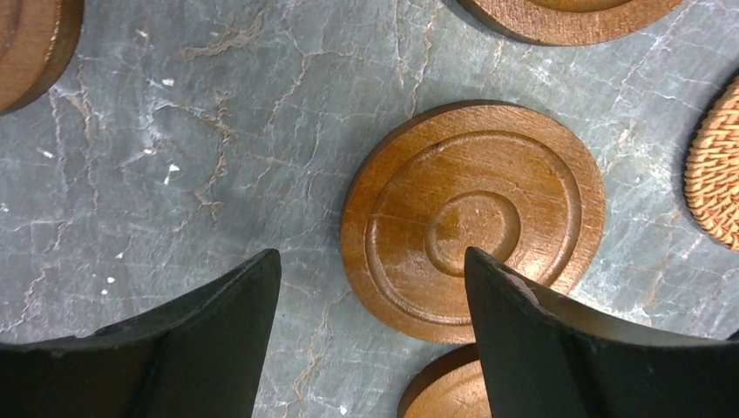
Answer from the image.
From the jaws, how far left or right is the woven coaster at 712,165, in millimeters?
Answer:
Right: 142 millimeters.
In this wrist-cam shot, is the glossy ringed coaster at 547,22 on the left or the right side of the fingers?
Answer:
Right.
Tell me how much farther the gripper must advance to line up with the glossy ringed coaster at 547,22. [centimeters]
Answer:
4.2 centimeters.
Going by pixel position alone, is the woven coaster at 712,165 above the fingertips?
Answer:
Yes.
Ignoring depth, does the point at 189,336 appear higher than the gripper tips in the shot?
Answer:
No.
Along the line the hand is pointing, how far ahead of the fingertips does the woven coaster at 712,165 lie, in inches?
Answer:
1.2 inches.
